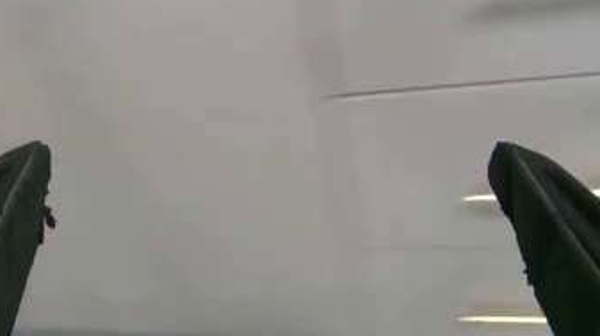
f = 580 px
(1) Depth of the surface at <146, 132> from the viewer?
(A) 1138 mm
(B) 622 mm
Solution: B
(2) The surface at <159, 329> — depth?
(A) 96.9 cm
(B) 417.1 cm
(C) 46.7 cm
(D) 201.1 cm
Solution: A
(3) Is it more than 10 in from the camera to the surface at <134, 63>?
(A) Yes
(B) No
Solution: A
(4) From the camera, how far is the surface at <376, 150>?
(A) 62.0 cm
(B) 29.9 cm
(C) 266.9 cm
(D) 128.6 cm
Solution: A
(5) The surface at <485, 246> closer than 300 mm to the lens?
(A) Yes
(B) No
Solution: B
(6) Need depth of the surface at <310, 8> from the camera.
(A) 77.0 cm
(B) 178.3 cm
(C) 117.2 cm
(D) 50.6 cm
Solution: D
